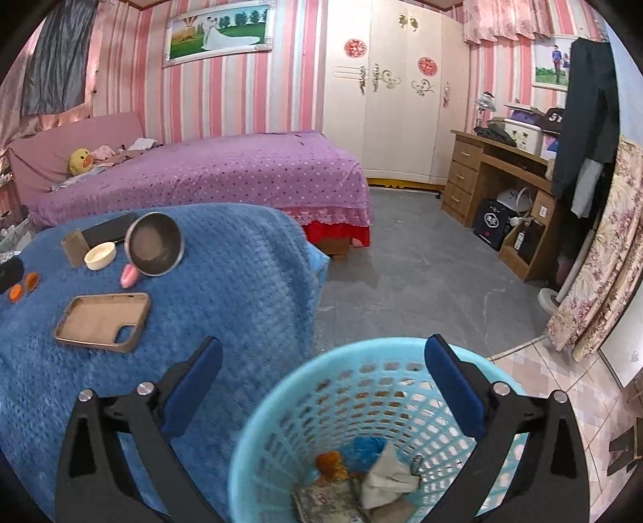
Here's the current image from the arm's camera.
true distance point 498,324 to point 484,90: 2.377 metres.
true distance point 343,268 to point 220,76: 2.607 metres.
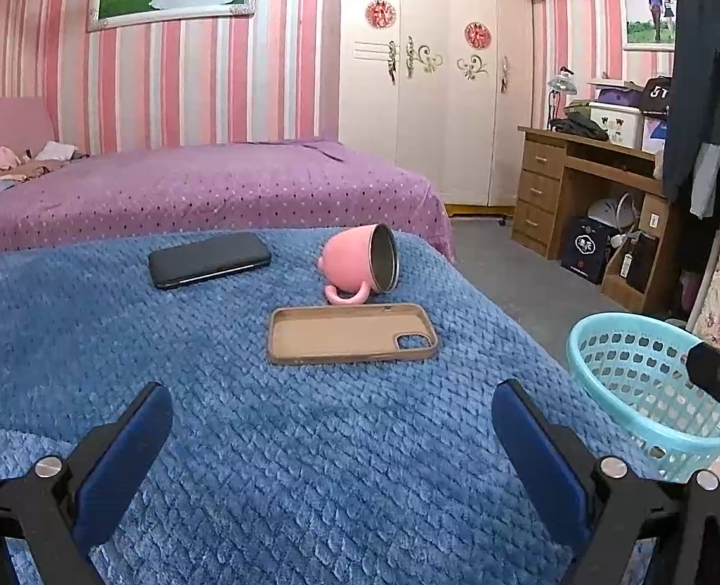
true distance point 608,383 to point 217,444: 0.477 metres.
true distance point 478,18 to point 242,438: 3.041 metres.
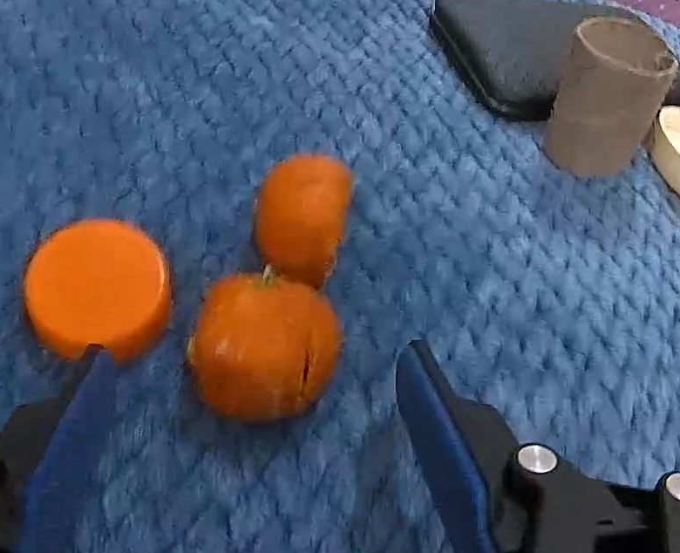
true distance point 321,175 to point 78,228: 0.068 metres.
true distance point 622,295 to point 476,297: 0.057 metres.
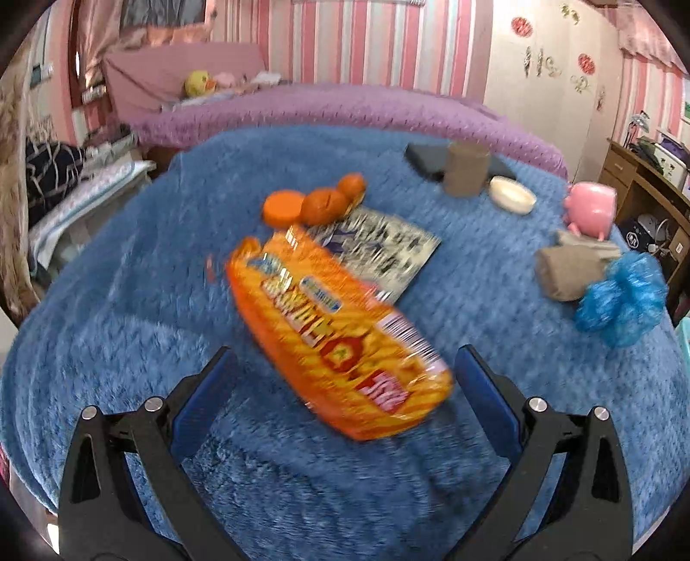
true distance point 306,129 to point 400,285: 0.346 metres.
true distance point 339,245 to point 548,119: 2.670 metres.
